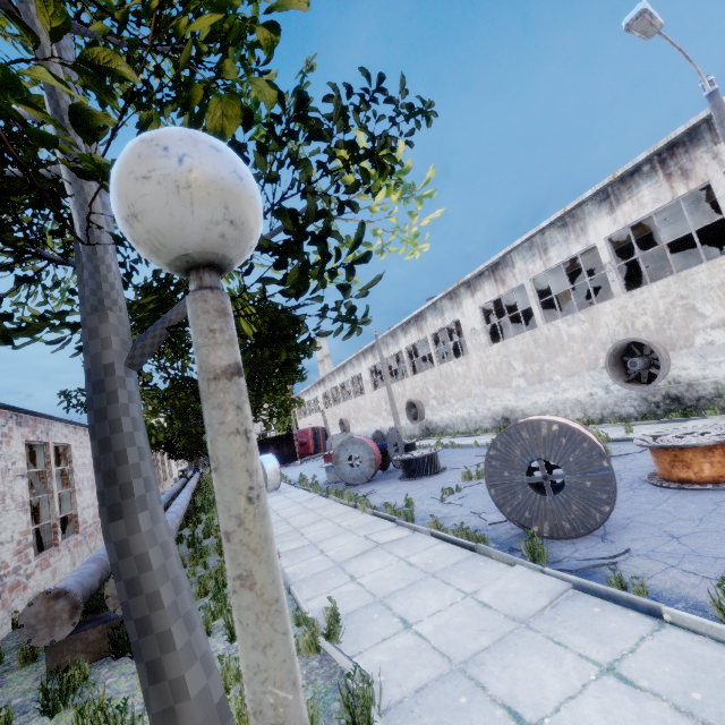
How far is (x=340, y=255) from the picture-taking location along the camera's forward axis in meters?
2.85

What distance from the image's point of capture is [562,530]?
6223 millimetres

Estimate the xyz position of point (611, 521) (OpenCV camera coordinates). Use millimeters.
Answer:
(4467, 2859, 6512)

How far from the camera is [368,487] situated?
14.9 meters

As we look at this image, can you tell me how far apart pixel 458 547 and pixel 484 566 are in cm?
103

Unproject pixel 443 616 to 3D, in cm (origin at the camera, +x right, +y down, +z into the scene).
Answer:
(108, 338, 481)

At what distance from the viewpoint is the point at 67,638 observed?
224 inches

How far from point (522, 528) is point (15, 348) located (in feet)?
24.3

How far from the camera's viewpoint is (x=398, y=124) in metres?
3.70

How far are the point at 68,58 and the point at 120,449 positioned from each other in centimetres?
304

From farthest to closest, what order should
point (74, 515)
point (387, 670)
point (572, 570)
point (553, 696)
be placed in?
point (74, 515) → point (572, 570) → point (387, 670) → point (553, 696)

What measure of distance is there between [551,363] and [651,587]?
634 inches

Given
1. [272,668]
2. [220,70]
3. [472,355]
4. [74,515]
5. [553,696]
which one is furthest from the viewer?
[472,355]

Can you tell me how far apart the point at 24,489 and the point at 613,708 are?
1270 centimetres

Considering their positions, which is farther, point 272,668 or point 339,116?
point 339,116

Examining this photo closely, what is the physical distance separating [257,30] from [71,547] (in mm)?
15599

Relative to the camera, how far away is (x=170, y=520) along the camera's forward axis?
10109 mm

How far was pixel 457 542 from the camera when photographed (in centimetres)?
697

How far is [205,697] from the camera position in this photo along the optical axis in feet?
6.51

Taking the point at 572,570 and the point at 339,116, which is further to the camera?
the point at 572,570

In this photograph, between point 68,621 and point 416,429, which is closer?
point 68,621

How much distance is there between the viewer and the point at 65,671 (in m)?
5.02

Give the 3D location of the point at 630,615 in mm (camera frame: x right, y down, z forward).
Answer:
(2976, 2813, 4027)
